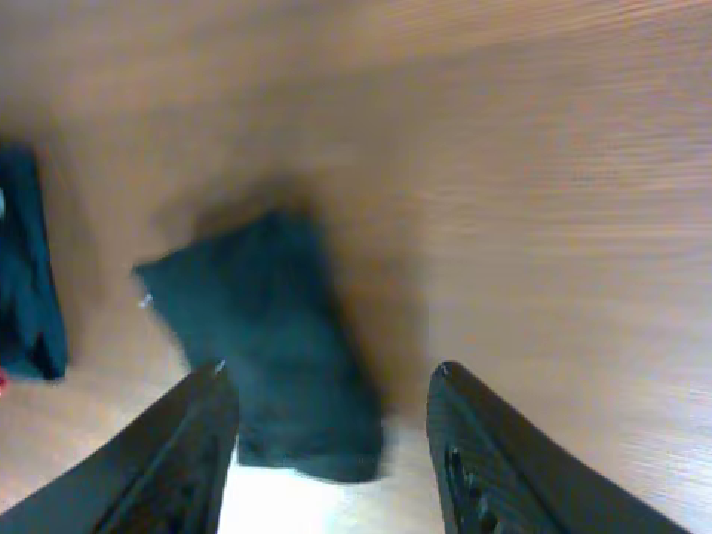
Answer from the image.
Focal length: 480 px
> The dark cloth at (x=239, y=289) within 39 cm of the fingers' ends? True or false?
True
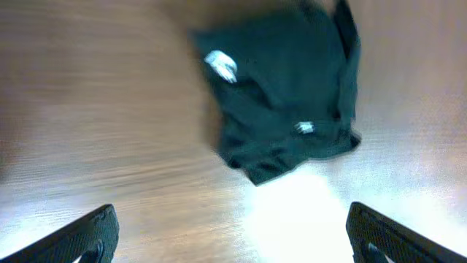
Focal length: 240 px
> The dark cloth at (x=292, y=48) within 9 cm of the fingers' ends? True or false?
False
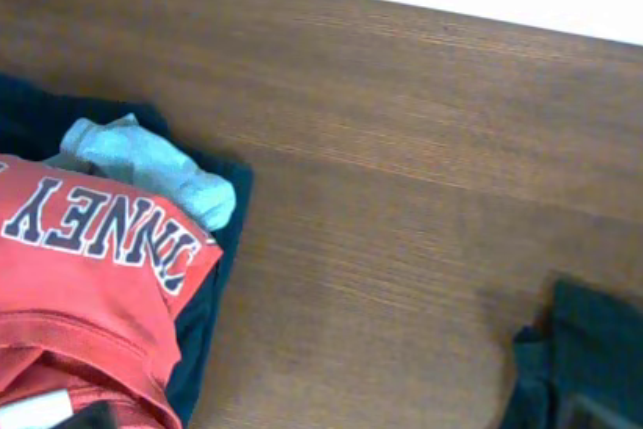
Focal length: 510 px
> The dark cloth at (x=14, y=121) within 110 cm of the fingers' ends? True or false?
True
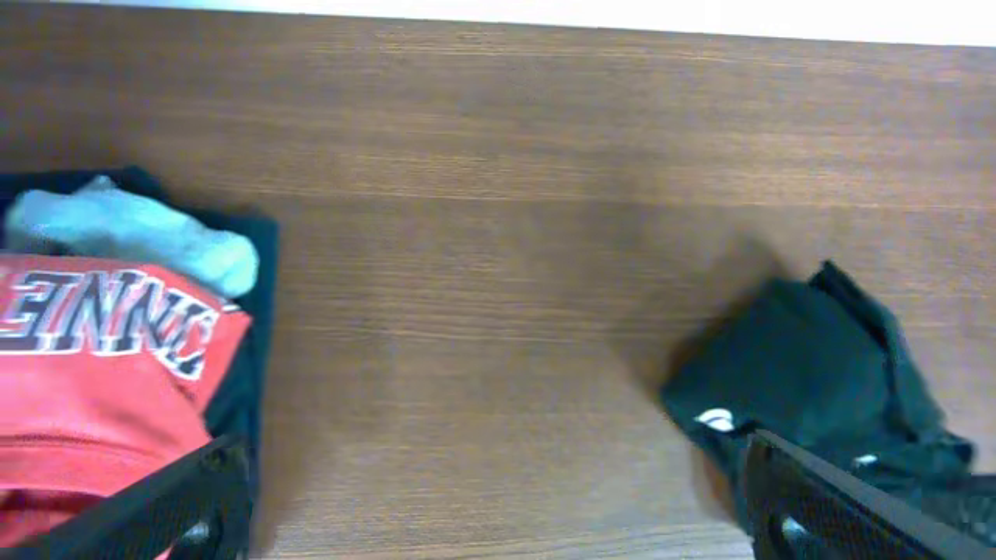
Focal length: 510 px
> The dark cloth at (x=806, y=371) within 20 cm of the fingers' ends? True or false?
False
